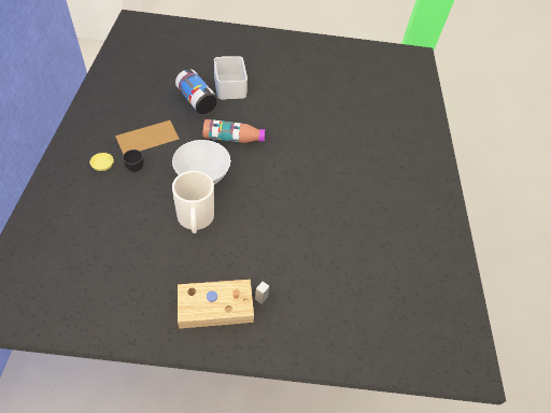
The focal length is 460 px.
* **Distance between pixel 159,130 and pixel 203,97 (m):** 0.143
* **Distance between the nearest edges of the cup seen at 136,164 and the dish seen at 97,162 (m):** 0.026
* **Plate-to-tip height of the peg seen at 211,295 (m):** 0.007
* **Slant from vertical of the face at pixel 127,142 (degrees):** 77
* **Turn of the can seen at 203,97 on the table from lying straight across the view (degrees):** 56
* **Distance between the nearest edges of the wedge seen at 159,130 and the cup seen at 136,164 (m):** 0.024
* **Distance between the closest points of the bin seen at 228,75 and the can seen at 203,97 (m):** 0.024
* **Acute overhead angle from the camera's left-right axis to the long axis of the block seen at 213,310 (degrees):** 7
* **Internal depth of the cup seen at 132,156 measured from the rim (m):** 0.031
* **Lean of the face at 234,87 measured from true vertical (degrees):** 1
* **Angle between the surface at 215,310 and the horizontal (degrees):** 0
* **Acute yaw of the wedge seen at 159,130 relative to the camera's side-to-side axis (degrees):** 29
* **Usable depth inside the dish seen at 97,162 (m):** 0.012
